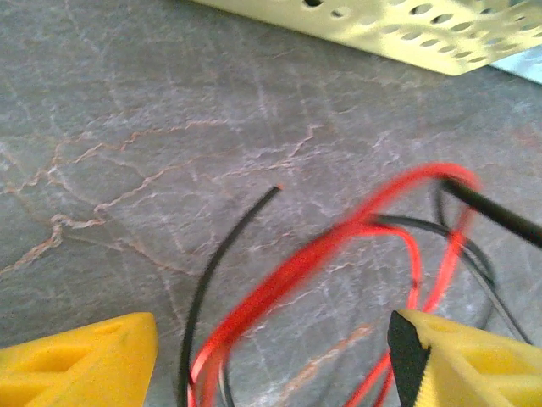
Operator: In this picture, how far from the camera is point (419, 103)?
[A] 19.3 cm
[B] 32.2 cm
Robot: A
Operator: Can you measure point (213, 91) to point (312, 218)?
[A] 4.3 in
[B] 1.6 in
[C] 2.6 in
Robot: C
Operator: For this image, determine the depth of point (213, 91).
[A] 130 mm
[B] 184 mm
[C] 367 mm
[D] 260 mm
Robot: A
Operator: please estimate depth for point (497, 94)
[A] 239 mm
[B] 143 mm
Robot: A
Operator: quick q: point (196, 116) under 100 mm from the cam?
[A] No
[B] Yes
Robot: A
